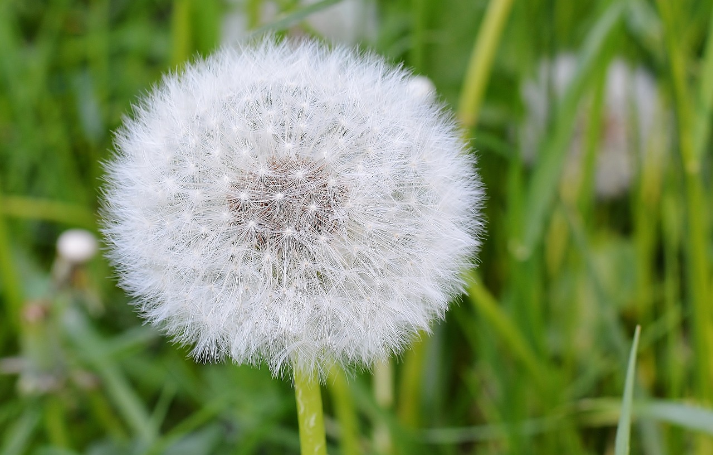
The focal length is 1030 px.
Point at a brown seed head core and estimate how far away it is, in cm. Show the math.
Position in the image: (287, 202)
Edge pixels: (228, 205), (343, 199)
Size in the image = sqrt((343 - 228)^2 + (205 - 199)^2) = 115 px
Physical size ≈ 1.5 cm
Distance = focal length * physical size / size in the image = 1030 * 1.5 / 115 = 13.4 cm
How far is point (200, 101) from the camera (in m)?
0.14
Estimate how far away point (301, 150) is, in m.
0.13
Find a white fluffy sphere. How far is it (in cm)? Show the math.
Position in the image: (292, 208)
Edge pixels: (107, 194), (480, 222)
Size in the image = sqrt((480 - 107)^2 + (222 - 194)^2) = 374 px
Physical size ≈ 4.8 cm
Distance = focal length * physical size / size in the image = 1030 * 4.8 / 374 = 13.2 cm
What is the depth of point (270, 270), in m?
0.13
